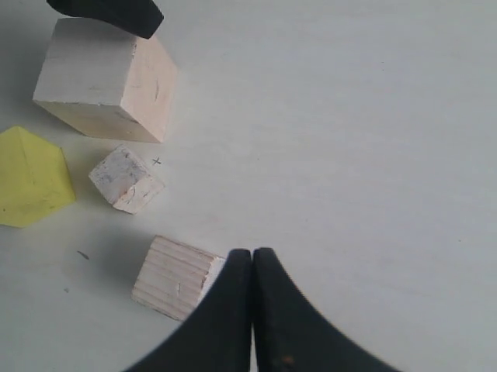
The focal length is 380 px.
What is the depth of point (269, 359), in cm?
6.5
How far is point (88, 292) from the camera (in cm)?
33.8
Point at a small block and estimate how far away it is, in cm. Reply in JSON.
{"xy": [178, 274], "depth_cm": 27.7}
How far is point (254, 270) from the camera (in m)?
0.101
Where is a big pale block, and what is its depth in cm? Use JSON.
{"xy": [106, 81], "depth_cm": 29.7}
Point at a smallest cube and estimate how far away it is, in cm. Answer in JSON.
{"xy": [121, 177], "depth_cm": 31.8}
